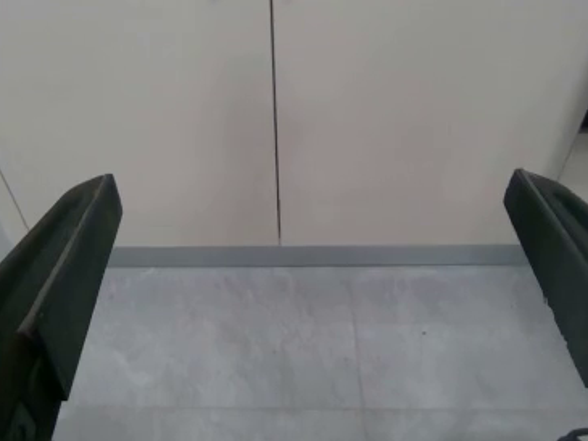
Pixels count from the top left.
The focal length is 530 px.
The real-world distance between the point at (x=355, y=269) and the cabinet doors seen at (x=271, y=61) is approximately 48 cm.
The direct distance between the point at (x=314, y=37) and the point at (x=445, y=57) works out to 16 cm.
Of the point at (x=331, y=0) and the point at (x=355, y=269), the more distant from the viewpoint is the point at (x=355, y=269).
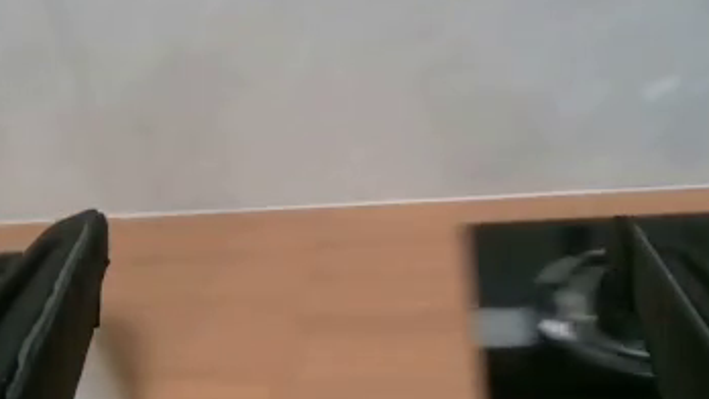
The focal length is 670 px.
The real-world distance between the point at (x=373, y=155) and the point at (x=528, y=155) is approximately 19 cm.
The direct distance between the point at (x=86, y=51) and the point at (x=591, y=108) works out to 63 cm.
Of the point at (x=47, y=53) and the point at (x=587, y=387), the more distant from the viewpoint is the point at (x=47, y=53).
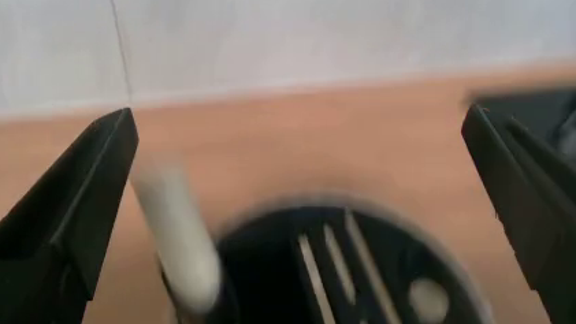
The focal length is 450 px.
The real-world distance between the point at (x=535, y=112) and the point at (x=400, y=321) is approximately 58 cm.
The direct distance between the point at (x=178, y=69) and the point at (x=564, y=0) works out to 66 cm.
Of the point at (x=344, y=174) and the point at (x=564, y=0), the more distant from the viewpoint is the point at (x=564, y=0).
